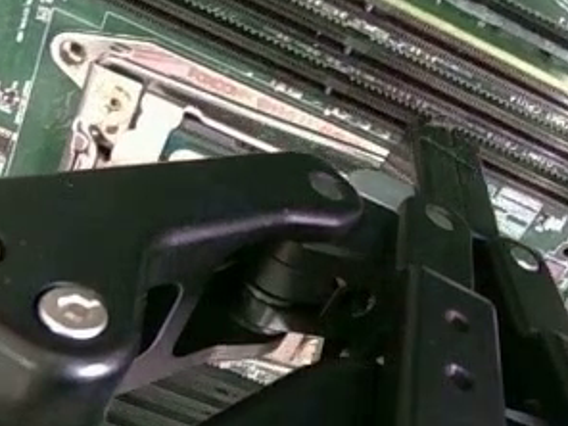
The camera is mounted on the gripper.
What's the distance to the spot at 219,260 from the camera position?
It's 0.103 meters away.

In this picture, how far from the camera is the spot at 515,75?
The camera is 0.158 meters from the spot at 515,75.

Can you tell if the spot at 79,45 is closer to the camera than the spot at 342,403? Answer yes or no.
no

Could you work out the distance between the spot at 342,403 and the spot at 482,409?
The distance is about 0.015 meters.

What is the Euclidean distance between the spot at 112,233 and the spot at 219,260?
Roughly 0.018 meters in a straight line.

